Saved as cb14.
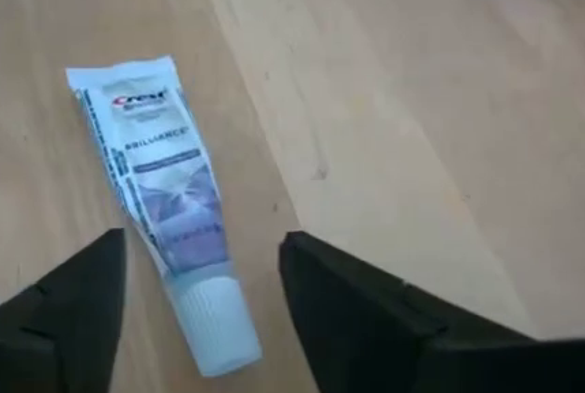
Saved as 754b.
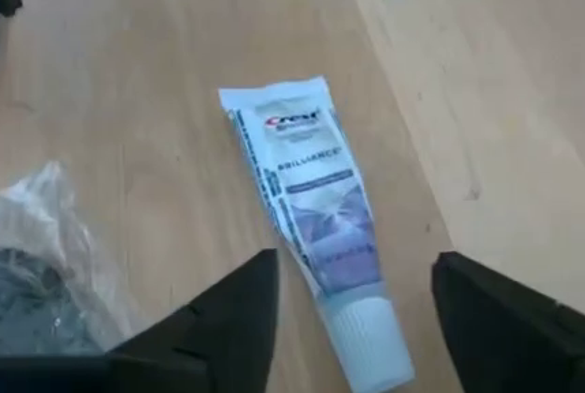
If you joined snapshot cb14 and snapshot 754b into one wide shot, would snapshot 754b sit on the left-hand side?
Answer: yes
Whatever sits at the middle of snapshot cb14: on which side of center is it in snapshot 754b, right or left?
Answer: right
